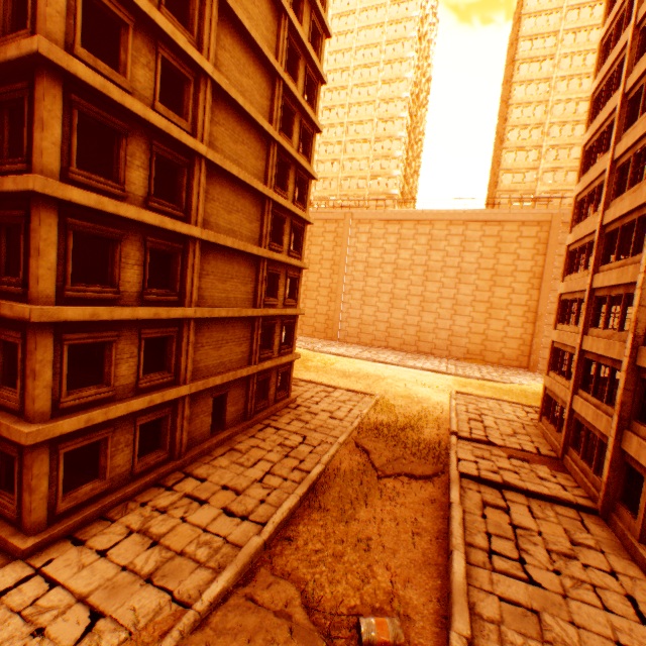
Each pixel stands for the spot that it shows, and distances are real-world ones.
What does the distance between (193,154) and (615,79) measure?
21.5m

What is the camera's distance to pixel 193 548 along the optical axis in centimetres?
916

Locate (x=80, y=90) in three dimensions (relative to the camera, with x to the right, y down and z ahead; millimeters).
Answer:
(-6394, -6128, 8508)

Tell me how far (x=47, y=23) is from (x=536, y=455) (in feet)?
80.1

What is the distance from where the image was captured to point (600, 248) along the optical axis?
1566 centimetres

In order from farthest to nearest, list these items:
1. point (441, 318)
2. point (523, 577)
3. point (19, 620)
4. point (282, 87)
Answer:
point (441, 318)
point (282, 87)
point (523, 577)
point (19, 620)

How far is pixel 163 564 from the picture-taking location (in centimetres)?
860

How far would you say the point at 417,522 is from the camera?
11242 mm

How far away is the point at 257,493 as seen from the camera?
12.0 m

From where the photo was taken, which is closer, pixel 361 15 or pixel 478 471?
pixel 478 471

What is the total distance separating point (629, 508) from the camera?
11.0m

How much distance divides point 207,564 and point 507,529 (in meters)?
9.37

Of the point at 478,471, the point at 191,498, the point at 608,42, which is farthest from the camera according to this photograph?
the point at 608,42

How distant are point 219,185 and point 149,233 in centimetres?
424

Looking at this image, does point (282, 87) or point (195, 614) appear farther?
point (282, 87)

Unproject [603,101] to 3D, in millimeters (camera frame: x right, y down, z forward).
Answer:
(15582, -12325, 17969)

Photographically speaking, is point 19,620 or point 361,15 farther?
point 361,15

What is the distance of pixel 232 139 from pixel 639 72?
1775 cm

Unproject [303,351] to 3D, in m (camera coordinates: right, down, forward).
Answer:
(-2.24, 3.28, 36.81)

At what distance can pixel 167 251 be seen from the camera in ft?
38.5

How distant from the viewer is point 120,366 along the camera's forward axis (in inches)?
416

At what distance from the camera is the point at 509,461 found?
51.3 ft

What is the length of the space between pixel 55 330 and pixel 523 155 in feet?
187
